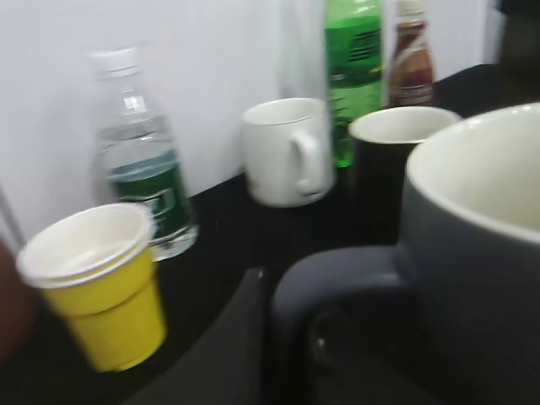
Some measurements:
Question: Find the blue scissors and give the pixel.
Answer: I can't find the blue scissors in this picture.

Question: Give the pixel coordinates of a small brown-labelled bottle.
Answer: (x=411, y=59)

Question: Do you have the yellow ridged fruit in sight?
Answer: No

